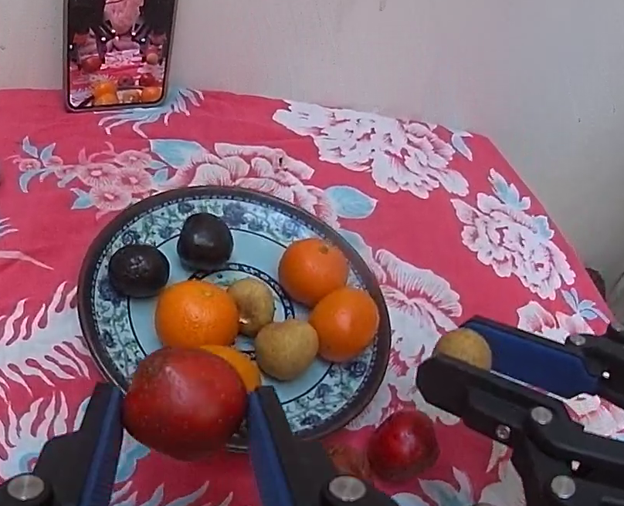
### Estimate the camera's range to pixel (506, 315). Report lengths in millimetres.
The depth is 299 millimetres.

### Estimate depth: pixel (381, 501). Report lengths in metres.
I'd estimate 0.077 metres.

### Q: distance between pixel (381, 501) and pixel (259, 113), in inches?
About 12.7 inches, straight-line.

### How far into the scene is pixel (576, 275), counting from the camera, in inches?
Roughly 14.8 inches.

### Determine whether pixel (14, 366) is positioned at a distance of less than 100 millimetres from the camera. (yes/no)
no

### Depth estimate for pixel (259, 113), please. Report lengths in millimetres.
It's 356 millimetres away.

